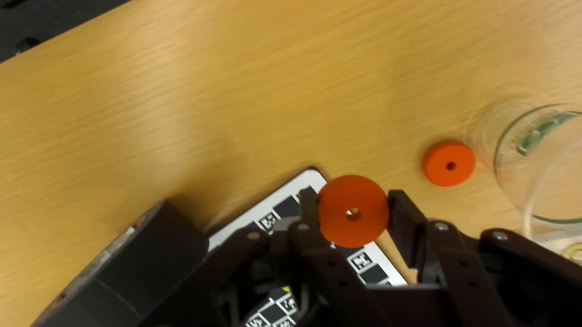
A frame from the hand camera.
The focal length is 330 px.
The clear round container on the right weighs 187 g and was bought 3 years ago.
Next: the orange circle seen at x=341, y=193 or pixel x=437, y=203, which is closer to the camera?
orange circle seen at x=341, y=193
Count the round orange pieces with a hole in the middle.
There are two of them.
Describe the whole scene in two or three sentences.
A dark gripper reaches over a light wooden surface, with an orange disc that has a small central hole between its fingers. Another orange disc lies on the wood next to a clear, round glass or plastic container. Below the gripper is a white board printed with black square markers, and a dark boxy object sits at the lower left.
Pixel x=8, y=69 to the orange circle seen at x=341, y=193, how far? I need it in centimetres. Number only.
27.5
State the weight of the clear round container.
187 g
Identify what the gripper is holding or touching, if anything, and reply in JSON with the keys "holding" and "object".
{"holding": true, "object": "orange disc with a small central hole"}
